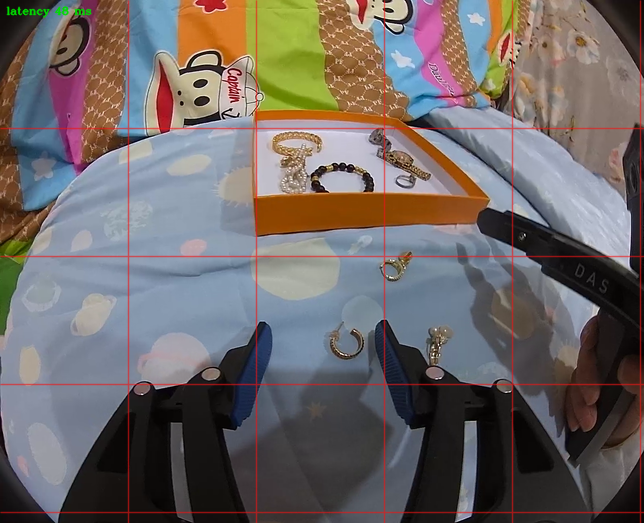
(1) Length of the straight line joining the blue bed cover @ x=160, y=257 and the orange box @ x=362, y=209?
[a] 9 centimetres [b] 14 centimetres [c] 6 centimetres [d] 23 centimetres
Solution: b
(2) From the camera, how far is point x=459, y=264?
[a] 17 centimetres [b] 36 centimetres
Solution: a
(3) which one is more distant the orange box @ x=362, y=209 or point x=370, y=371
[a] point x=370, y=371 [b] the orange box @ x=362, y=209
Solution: b
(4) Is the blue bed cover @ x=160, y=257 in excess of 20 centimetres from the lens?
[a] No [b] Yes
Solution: a
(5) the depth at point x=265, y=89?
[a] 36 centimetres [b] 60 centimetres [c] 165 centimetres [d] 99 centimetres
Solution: a
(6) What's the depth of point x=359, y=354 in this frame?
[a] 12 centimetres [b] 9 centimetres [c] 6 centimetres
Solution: a
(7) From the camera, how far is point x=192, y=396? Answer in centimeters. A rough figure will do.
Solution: 6 centimetres
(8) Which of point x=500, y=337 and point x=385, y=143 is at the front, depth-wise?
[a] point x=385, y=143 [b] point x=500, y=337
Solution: b
